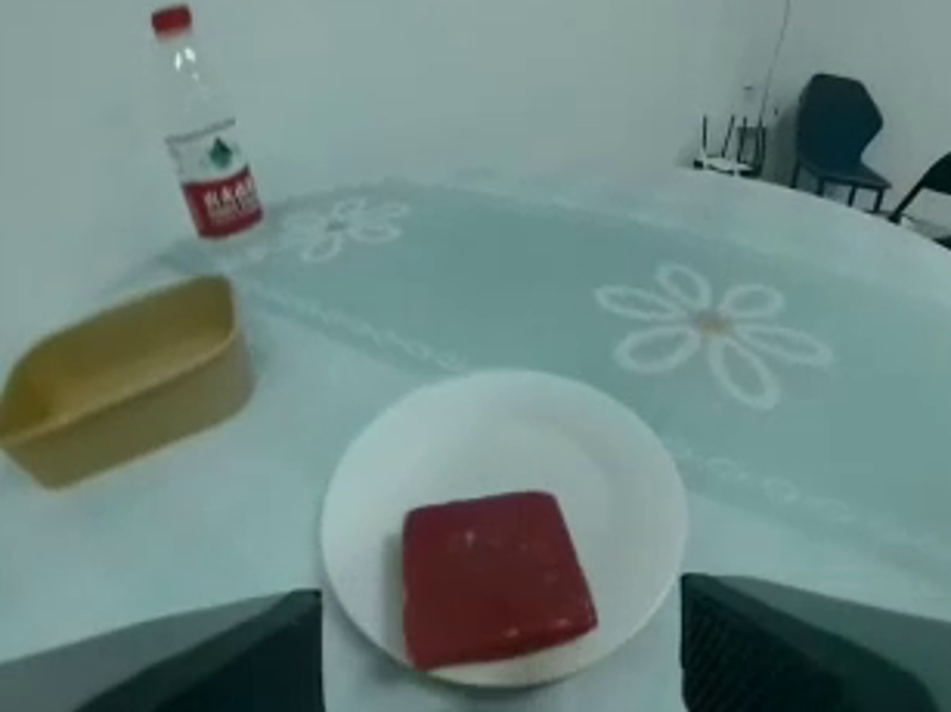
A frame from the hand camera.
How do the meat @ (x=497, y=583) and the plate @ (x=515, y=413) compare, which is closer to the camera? the meat
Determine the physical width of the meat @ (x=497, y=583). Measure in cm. about 6.2 cm
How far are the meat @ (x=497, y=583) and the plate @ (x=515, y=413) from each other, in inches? about 3.9 in
